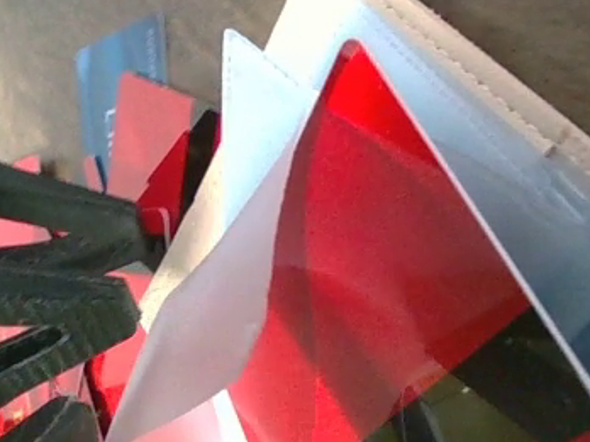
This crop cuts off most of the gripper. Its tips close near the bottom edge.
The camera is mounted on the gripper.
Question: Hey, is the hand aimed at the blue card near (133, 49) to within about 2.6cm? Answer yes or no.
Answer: No.

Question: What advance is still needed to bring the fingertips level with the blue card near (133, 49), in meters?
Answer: Approx. 0.110m.

